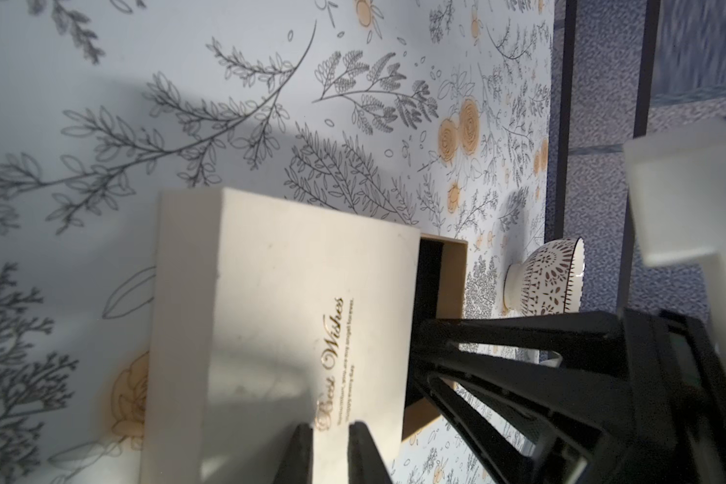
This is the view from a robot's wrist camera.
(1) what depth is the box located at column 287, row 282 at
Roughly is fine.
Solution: Around 9 cm
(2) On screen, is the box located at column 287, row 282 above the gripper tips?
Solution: Yes
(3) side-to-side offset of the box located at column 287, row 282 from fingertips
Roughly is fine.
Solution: Left 1 cm
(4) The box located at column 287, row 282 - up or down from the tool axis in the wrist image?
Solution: Up
